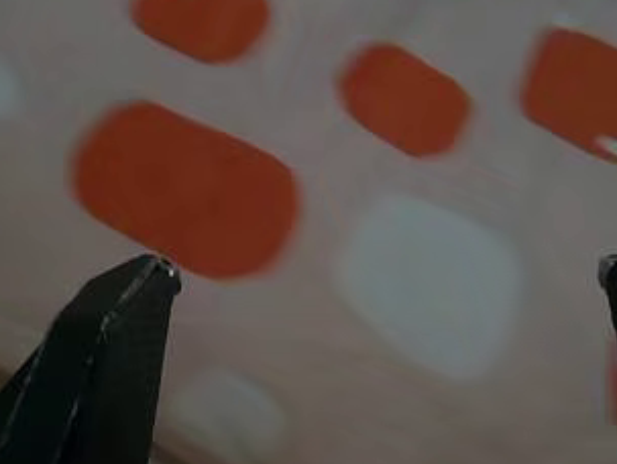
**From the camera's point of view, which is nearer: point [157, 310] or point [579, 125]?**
Point [157, 310]

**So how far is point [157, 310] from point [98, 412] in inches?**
Approx. 1.0 inches

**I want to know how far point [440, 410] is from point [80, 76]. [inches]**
Approx. 6.4 inches

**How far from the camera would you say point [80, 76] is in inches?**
Approx. 11.1 inches

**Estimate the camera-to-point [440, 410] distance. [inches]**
Approx. 9.7 inches

